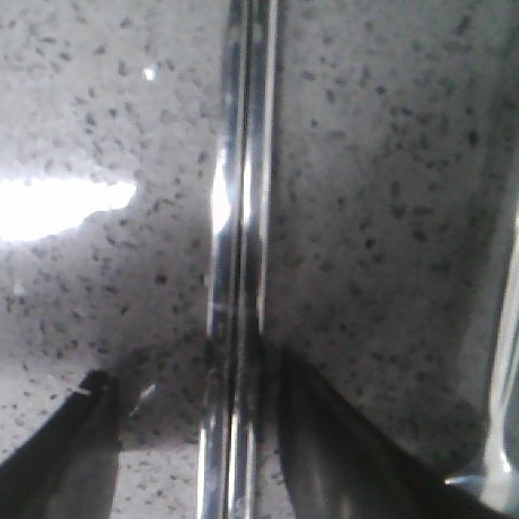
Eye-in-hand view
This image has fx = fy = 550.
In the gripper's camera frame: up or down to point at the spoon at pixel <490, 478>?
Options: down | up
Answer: down
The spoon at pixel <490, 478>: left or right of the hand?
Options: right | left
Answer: right
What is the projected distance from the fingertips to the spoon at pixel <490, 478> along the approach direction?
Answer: 0.3in
